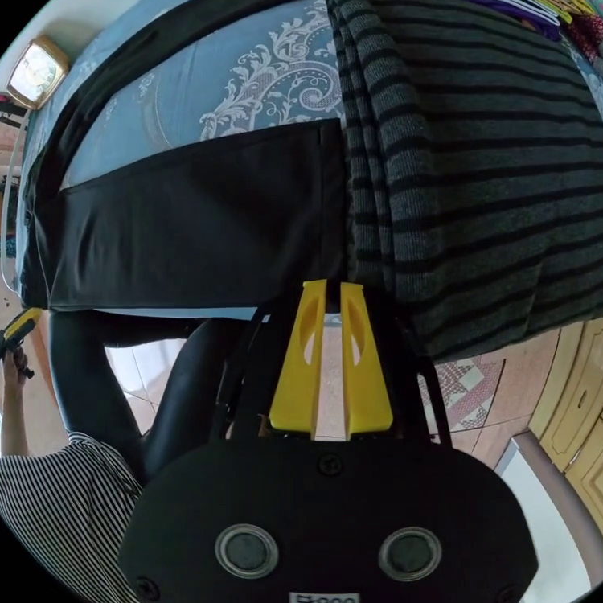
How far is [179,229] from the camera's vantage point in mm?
238

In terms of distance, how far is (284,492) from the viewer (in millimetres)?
41

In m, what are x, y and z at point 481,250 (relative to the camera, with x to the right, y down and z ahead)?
(0.129, -0.036, 0.126)

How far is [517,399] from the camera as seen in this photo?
0.696 meters

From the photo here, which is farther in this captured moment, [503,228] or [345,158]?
[345,158]

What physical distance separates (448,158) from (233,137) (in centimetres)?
21.4

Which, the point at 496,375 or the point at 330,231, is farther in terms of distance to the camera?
the point at 496,375

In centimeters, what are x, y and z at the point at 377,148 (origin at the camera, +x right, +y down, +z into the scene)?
(5.1, -10.9, 13.2)

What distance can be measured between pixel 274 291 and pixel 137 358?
1.285 metres

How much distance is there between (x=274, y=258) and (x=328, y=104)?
0.572 feet

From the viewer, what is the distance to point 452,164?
117mm

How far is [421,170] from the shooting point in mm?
107

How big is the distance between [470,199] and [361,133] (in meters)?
0.096

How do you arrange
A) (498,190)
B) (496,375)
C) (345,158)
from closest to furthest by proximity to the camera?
(498,190) < (345,158) < (496,375)

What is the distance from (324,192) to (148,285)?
0.250m

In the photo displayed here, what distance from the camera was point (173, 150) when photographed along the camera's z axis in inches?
8.85

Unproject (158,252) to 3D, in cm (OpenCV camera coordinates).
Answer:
(-18.1, -5.9, 25.2)

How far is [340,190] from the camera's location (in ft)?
0.622

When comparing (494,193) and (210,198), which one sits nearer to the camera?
(494,193)

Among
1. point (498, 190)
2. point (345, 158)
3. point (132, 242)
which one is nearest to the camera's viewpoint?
point (498, 190)

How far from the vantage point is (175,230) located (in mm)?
240

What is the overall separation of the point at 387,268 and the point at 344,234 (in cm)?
6.7

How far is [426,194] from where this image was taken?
110 millimetres
